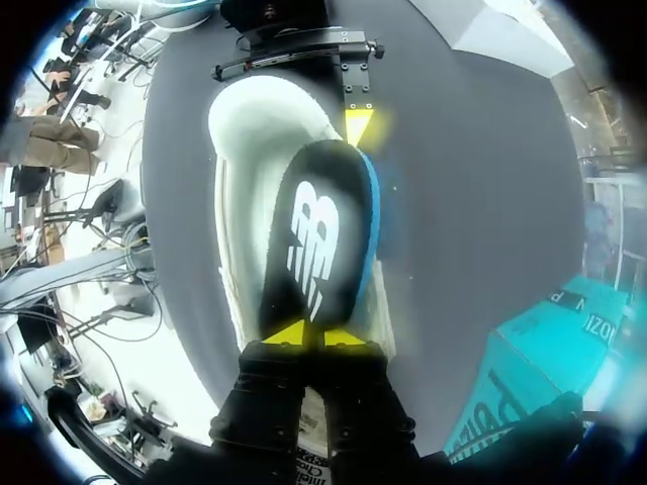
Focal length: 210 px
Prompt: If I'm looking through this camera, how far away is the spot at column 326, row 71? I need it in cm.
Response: Roughly 15.4 cm.

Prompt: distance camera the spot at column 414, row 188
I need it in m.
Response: Roughly 0.168 m.

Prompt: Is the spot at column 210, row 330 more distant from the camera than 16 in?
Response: No.

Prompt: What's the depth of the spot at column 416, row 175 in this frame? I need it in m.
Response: Roughly 0.166 m.

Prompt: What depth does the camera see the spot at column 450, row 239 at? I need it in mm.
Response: Roughly 172 mm.

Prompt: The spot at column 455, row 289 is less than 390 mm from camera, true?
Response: Yes.

